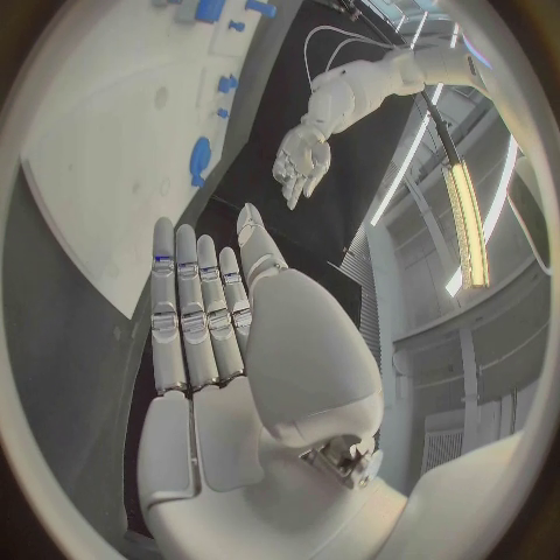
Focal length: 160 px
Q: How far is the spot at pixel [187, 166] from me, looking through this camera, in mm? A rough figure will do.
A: Along the camera's viewing axis, the spot at pixel [187, 166] is 226 mm out.
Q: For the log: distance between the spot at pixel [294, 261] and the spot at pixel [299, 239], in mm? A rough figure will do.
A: The distance from the spot at pixel [294, 261] to the spot at pixel [299, 239] is 211 mm.
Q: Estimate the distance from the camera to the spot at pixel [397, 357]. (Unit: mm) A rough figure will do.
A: Looking through the camera, the spot at pixel [397, 357] is about 1506 mm away.
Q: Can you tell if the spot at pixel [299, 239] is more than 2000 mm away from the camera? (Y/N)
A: N.
